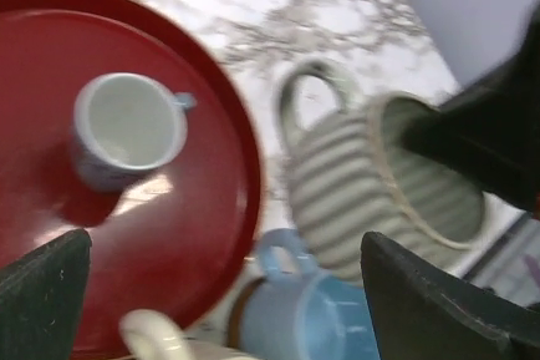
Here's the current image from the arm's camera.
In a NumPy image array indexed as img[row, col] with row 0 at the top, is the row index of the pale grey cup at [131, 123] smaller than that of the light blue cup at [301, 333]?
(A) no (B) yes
B

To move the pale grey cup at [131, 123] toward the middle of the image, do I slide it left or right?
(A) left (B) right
B

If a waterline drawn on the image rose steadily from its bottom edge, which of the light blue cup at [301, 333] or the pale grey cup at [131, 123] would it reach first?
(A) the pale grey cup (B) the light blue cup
B

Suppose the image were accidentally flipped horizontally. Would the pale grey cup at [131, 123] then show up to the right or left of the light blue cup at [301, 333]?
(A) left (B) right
B

